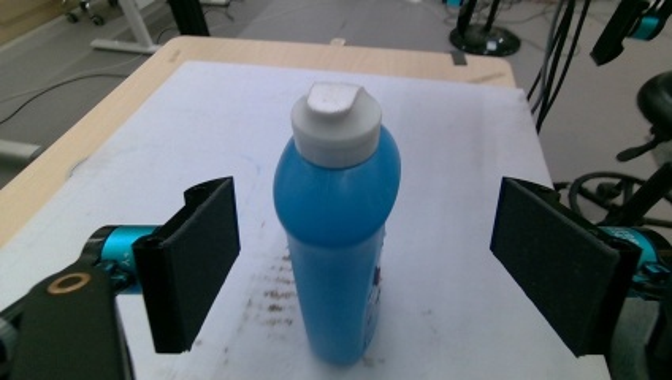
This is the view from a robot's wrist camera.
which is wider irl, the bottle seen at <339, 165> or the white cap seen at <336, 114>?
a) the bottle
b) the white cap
a)
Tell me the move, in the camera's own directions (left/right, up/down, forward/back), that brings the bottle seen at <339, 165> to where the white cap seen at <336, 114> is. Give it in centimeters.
0.1 cm left; 1.5 cm up; 1.2 cm back
